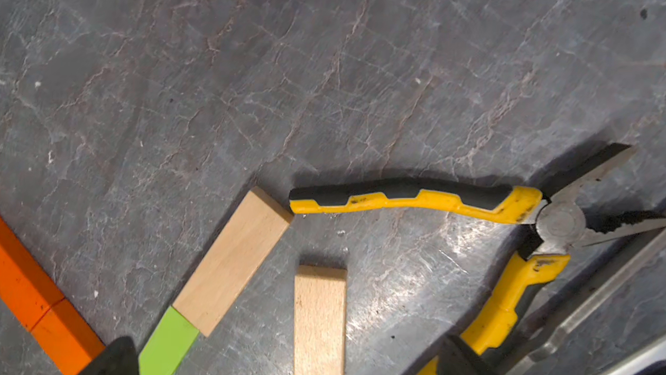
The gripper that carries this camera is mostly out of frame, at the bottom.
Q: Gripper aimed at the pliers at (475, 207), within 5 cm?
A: no
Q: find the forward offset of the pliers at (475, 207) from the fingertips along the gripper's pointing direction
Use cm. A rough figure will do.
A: 9
